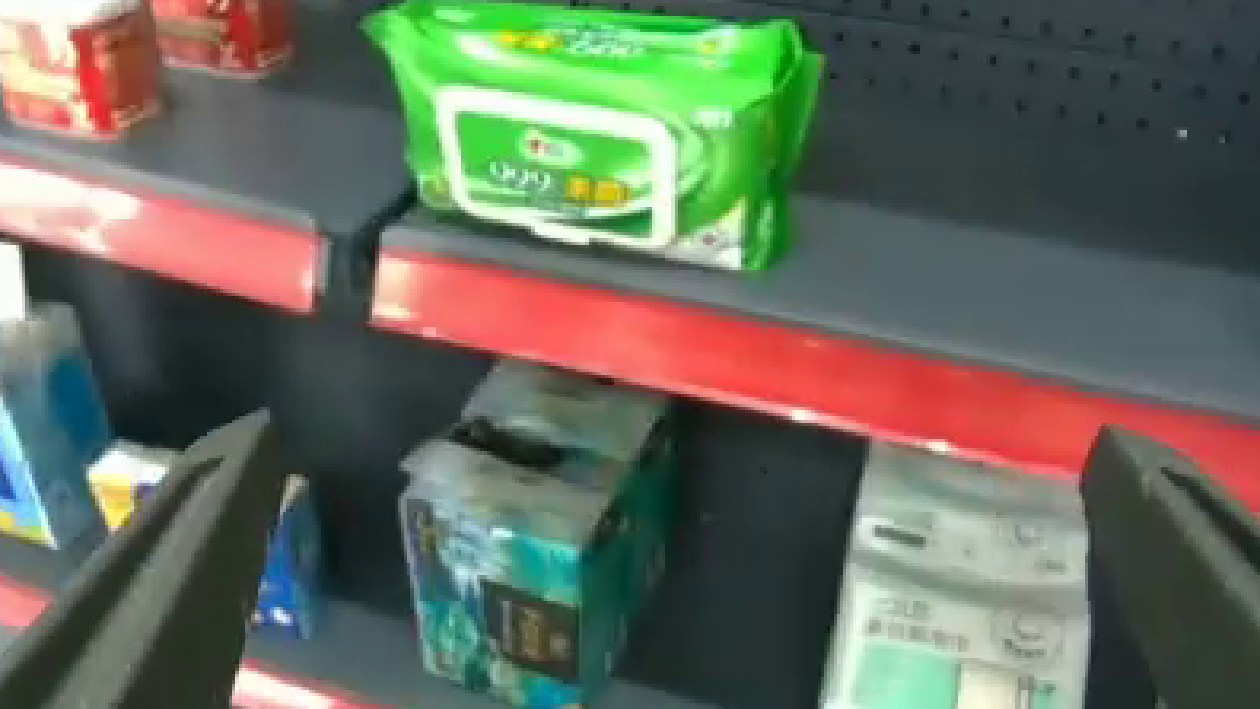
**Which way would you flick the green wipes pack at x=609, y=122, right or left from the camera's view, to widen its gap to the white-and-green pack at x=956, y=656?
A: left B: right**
A: left

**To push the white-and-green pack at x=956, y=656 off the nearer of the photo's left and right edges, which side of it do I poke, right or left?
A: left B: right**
A: left

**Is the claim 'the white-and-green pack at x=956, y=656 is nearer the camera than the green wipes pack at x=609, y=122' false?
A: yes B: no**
A: yes

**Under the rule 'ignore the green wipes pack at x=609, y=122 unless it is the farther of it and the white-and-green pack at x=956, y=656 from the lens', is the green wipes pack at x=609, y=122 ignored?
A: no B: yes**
B: yes

